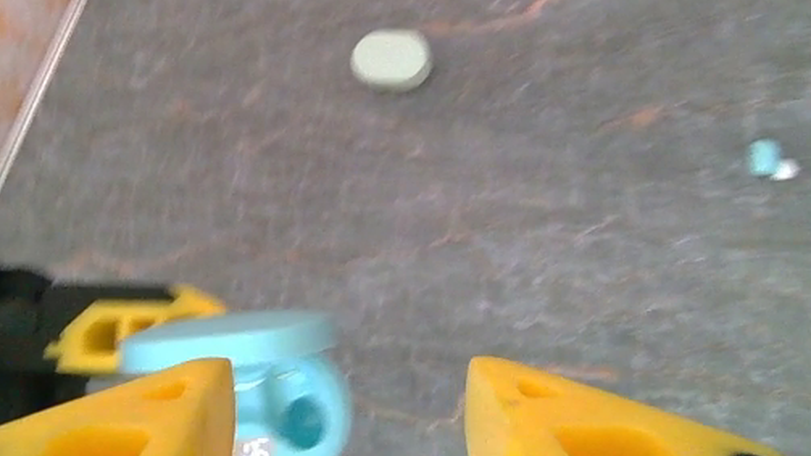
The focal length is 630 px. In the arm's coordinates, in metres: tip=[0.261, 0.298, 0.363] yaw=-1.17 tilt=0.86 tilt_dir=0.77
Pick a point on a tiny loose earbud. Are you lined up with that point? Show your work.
Tiny loose earbud: pixel (765, 158)
Where the gripper would land if lowered vertically: (562, 368)
Error right in the image ≈ 0.131 m
Error up in the image ≈ 0.118 m
Image right, in the arm's axes = (cos(yaw), sin(yaw)) = (cos(-1.17), sin(-1.17)) = (0.390, -0.921)
Image up, in the arm's axes = (-sin(yaw), cos(yaw)) = (0.921, 0.390)
Move = error right × image right + error up × image up = 0.131 × (0.390, -0.921) + 0.118 × (0.921, 0.390) = (0.160, -0.075) m
Target = tip + move = (0.261, 0.298) + (0.160, -0.075) = (0.421, 0.223) m
Length of the move = √(0.160² + (-0.075)²) = 0.177 m
Lined up (within 0.02 m)? 0.177 ≥ 0.02, so no
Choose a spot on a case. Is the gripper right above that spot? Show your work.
Case: pixel (253, 389)
Where the gripper would land if lowered vertically: (562, 368)
Error right in the image ≈ -0.065 m
Error up in the image ≈ -0.004 m
Image right, in the arm's axes = (cos(yaw), sin(yaw)) = (cos(-1.17), sin(-1.17)) = (0.390, -0.921)
Image up, in the arm's axes = (-sin(yaw), cos(yaw)) = (0.921, 0.390)
Move = error right × image right + error up × image up = -0.065 × (0.390, -0.921) + (-0.004) × (0.921, 0.390) = (-0.029, 0.058) m
Target = tip + move = (0.261, 0.298) + (-0.029, 0.058) = (0.232, 0.356) m
Length of the move = √((-0.029)² + 0.058²) = 0.065 m
Lined up (within 0.02 m)? 0.065 ≥ 0.02, so no
